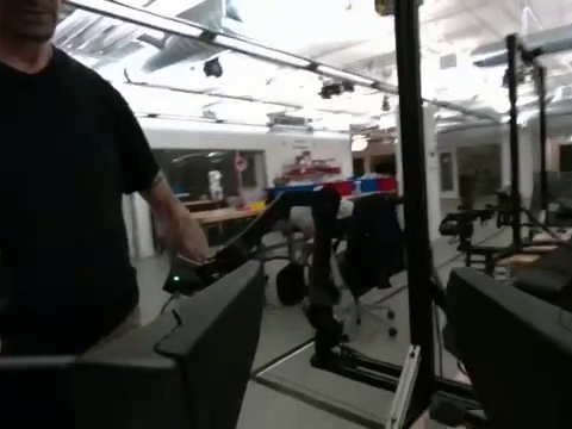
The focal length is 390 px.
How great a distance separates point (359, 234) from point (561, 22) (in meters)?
3.443

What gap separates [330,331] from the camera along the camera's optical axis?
0.866 m

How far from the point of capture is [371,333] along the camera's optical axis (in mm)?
2898

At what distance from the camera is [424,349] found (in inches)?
27.25

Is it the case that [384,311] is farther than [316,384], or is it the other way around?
[384,311]

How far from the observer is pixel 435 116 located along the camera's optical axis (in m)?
4.763

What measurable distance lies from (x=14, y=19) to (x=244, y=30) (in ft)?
10.642

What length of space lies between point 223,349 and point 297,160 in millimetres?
5378

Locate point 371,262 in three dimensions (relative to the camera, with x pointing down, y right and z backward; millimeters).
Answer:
(374, 665, -2973)

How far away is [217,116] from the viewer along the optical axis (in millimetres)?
5343

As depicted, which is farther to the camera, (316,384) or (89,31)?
(89,31)

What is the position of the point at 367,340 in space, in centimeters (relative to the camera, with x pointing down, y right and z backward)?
(91.8, 60.0, -279.9)

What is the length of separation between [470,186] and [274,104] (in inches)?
111.02

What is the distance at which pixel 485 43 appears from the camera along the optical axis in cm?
441.0

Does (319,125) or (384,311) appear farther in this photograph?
(319,125)

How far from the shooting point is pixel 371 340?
9.160 ft

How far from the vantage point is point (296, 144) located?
539.6 centimetres

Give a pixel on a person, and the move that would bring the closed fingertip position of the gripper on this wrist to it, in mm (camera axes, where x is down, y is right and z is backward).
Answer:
(38, 179), offset (-73, -404, -531)
